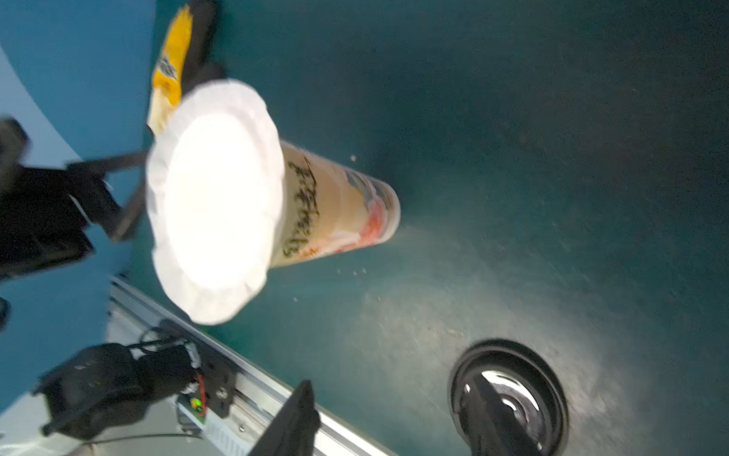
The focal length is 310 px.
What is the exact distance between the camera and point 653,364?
0.192m

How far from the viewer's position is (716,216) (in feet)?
0.586

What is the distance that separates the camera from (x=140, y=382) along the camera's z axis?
39.0cm

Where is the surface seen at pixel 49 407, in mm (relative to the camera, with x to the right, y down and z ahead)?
(-328, 175, 338)

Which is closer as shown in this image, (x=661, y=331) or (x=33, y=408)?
(x=661, y=331)

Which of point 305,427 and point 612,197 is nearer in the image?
point 305,427

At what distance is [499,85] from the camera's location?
0.259 m

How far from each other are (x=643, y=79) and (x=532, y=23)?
92mm

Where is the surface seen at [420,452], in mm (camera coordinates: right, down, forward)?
(54, 197, 282)

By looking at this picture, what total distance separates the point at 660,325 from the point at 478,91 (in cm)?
21.3

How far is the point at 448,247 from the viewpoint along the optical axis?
0.277 meters

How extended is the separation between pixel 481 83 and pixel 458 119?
0.034 m

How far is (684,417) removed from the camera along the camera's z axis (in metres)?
0.182

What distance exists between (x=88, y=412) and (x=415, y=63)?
1.596ft

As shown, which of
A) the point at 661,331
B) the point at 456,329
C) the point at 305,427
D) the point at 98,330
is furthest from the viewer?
the point at 98,330

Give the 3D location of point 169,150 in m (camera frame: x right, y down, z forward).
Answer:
(-0.104, -0.039, 0.173)

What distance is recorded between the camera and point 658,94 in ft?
0.649

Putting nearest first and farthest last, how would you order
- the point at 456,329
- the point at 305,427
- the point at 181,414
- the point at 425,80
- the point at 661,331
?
the point at 305,427 < the point at 661,331 < the point at 456,329 < the point at 425,80 < the point at 181,414

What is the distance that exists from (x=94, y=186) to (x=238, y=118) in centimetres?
17.9

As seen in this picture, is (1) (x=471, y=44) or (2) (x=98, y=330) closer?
(1) (x=471, y=44)

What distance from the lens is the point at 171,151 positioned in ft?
0.564

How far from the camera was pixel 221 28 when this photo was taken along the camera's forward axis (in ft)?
1.656

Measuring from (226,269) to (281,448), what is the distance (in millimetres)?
103
